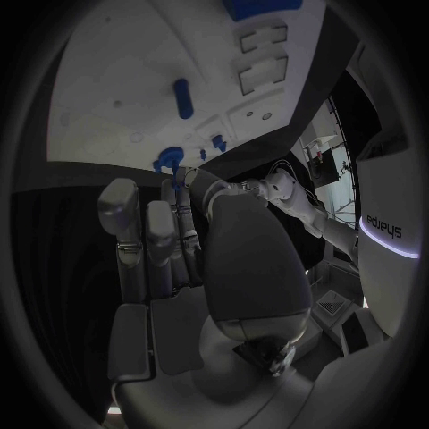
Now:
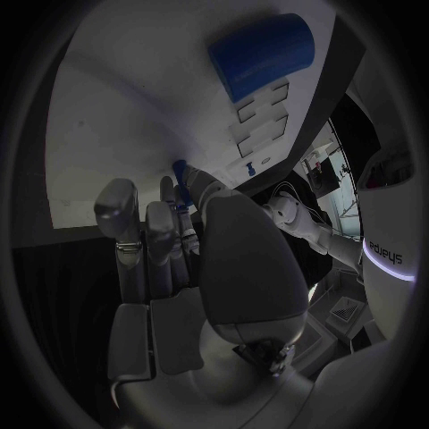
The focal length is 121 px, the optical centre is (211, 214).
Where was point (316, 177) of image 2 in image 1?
[316, 166]
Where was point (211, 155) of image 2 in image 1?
[212, 90]
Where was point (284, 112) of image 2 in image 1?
[284, 53]
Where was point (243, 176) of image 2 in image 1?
[243, 132]
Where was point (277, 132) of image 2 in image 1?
[278, 76]
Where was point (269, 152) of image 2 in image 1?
[270, 106]
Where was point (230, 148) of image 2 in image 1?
[231, 88]
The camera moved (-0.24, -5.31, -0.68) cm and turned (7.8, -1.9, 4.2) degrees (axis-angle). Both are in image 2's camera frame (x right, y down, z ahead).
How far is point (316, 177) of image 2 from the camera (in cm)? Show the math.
Match in image 1: (316, 166)
Lens distortion: too large to triangulate
Depth by eye ≈ 131.6 cm
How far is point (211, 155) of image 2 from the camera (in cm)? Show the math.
Match in image 1: (212, 90)
Lens distortion: too large to triangulate
Depth by eye ≈ 15.7 cm
